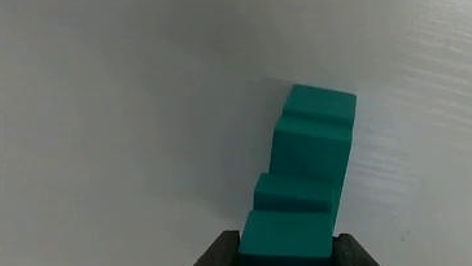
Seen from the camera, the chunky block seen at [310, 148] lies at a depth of 16 cm.
